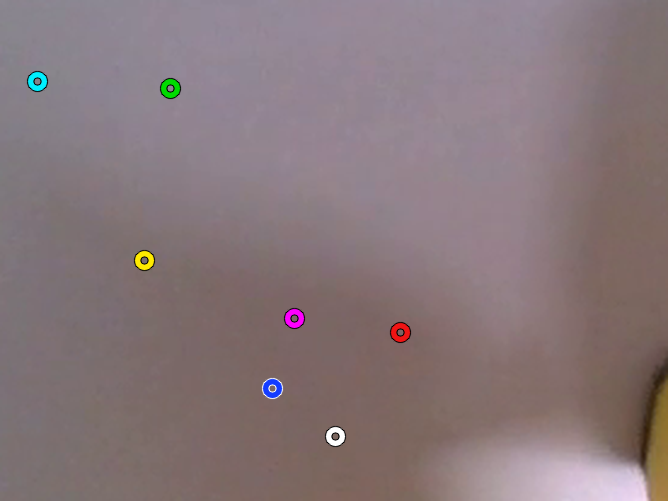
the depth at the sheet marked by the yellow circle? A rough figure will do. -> 3 inches.
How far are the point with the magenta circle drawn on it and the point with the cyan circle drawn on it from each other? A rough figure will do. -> 1 inch.
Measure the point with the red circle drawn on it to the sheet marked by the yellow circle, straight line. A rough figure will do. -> 1 inch.
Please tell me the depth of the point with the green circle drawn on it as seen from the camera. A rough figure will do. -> 3 inches.
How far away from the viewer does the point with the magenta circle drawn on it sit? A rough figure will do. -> 3 inches.
